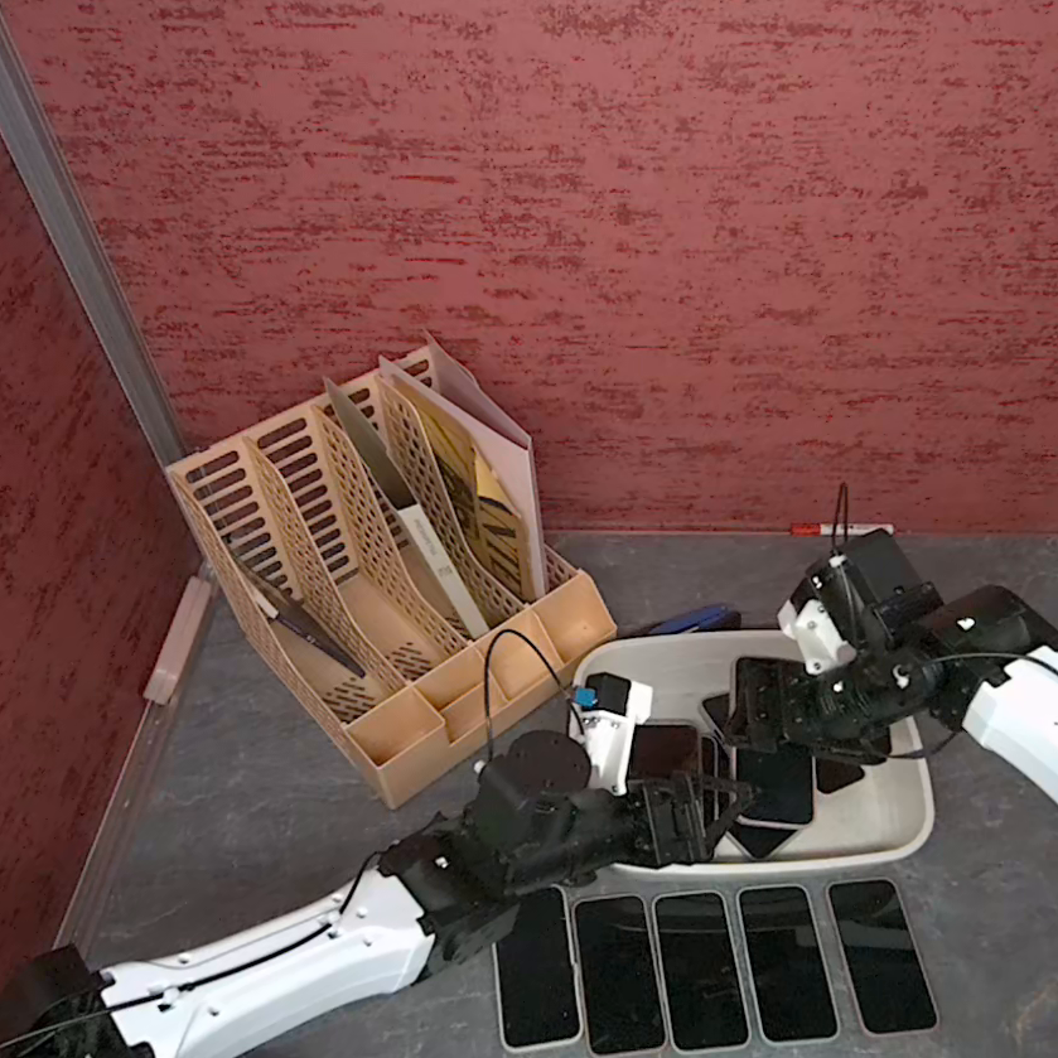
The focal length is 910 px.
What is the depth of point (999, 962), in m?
0.883
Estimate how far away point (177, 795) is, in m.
0.991
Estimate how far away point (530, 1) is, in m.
0.777
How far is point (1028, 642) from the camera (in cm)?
54.4
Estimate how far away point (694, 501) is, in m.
1.233
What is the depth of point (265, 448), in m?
0.968
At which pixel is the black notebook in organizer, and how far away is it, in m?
(293, 612), 1.125 m
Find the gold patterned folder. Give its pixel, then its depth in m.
(496, 492), 0.928 m
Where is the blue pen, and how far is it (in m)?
(715, 614), 1.126 m
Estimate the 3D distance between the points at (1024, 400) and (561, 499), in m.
0.591
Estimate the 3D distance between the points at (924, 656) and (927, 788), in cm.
40.5
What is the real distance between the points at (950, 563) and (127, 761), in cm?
105.6
